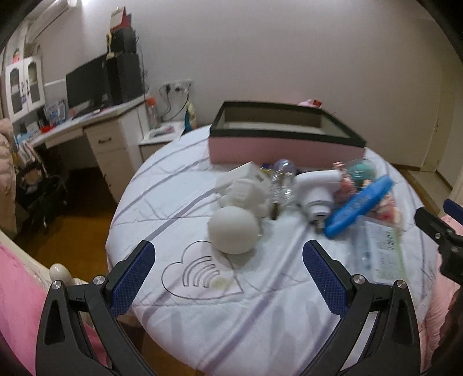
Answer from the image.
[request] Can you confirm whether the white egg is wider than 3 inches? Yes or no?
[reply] No.
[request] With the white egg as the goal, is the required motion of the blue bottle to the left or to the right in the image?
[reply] Left.
